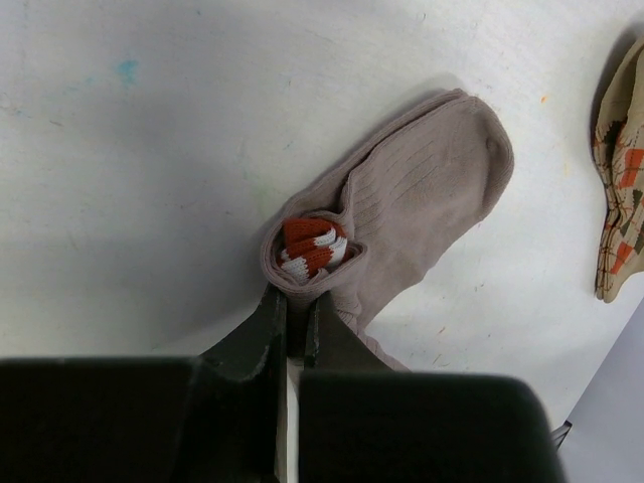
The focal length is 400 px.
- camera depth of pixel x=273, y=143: 13cm.
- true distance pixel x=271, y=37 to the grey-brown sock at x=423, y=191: 9cm.
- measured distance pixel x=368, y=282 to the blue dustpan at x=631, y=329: No blue dustpan in this image.
